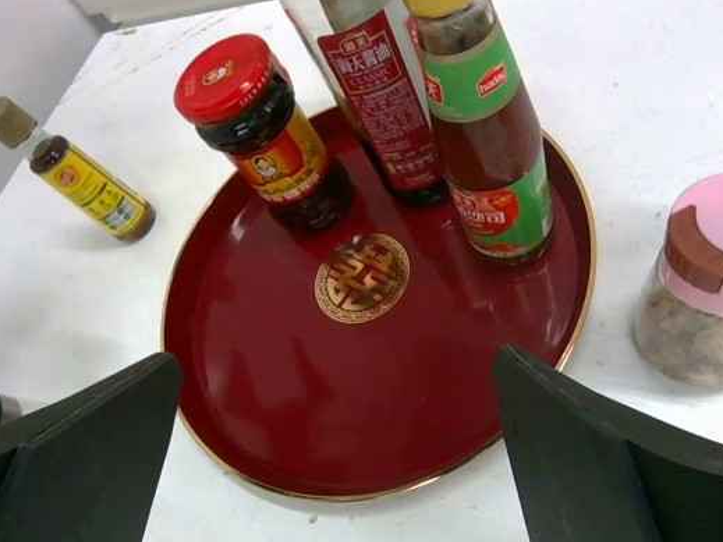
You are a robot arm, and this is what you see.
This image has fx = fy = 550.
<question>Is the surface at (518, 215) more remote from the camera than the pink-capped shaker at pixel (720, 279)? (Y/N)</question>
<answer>Y</answer>
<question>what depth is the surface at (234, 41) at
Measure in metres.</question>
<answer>0.333 metres</answer>
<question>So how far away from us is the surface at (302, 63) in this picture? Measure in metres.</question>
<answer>0.535 metres</answer>
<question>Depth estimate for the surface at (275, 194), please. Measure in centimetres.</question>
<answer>37.5 centimetres</answer>
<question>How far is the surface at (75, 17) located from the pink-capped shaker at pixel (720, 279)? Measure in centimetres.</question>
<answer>88.6 centimetres</answer>
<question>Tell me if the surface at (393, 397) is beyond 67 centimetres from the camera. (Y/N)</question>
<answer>N</answer>
